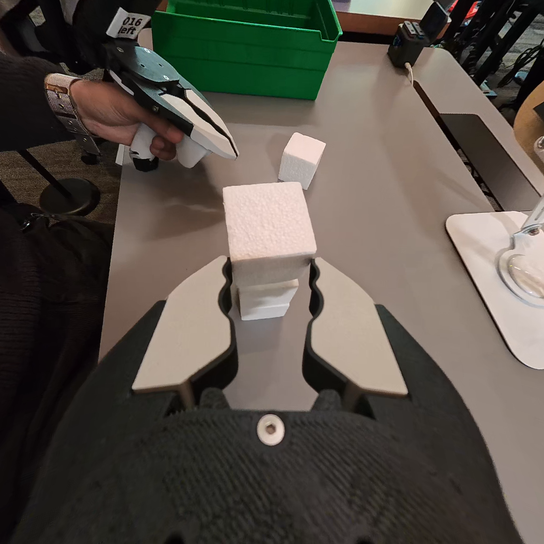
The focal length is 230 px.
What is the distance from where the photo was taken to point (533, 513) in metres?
0.22

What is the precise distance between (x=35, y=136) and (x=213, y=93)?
0.932ft

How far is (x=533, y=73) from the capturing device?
1400 millimetres

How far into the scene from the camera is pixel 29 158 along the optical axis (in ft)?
2.86

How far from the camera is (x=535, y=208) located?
0.957 feet

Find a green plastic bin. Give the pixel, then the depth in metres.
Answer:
[244, 59], 0.373 metres

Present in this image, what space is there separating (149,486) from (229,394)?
20.6 cm

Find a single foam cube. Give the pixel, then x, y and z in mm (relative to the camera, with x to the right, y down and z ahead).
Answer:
(301,161), at (41, -150, 311)

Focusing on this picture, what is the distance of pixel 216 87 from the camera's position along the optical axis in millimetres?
413

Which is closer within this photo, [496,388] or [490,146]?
[496,388]

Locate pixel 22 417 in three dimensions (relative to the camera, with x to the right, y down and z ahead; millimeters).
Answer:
(-241, 140, 221)

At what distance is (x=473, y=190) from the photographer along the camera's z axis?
15.46 inches

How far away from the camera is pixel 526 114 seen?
24.9 centimetres

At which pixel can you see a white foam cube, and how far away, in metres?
[267,229], 0.128 metres

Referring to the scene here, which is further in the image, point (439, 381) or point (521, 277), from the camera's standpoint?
point (521, 277)

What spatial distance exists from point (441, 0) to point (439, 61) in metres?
2.98

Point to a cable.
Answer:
(409,68)

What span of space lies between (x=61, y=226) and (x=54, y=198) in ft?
3.33

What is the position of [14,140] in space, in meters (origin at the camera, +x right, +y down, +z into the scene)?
(-0.308, -0.157, 0.272)

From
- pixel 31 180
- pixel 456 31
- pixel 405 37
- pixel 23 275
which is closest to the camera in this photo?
pixel 23 275

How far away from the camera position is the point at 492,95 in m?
1.88
